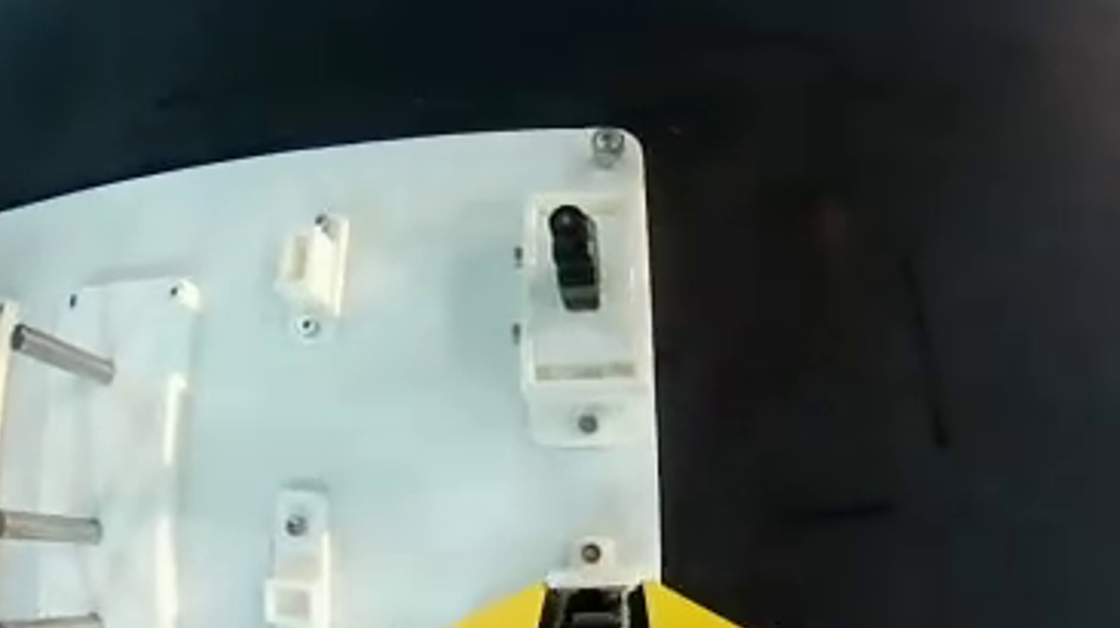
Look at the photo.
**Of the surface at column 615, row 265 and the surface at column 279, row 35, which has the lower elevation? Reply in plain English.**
The surface at column 279, row 35 is lower.

